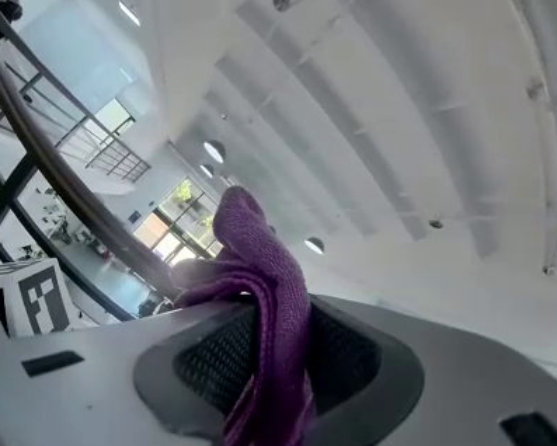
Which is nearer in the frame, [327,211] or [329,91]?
[329,91]

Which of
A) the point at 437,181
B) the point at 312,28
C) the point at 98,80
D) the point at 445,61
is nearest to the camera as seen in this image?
the point at 445,61

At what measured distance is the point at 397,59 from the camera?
5.750ft

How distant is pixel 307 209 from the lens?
633.3cm

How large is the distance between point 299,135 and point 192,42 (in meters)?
2.821

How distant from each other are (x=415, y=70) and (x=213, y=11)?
3.119 metres

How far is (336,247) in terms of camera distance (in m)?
6.558

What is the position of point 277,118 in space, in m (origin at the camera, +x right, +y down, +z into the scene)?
(-0.037, -2.266, 4.224)

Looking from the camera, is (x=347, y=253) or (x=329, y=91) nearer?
(x=329, y=91)

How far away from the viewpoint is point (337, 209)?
17.898ft

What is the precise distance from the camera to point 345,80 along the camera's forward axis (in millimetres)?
2534

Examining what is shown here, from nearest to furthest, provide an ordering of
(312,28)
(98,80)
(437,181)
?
(312,28) < (437,181) < (98,80)

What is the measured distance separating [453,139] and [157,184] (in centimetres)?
814.4

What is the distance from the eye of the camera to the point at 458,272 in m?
3.384

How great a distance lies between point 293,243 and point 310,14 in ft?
23.805

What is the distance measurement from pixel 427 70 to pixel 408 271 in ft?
13.193

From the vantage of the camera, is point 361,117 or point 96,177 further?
point 96,177

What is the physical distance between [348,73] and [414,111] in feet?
3.467

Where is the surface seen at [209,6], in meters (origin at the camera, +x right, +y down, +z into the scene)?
(-1.075, -3.204, 2.103)

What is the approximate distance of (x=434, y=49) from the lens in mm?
1404

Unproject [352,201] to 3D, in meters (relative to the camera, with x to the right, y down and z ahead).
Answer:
(1.835, -0.511, 5.012)

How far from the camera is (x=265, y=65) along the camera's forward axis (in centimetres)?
317.3

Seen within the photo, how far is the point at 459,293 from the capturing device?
318.1 centimetres
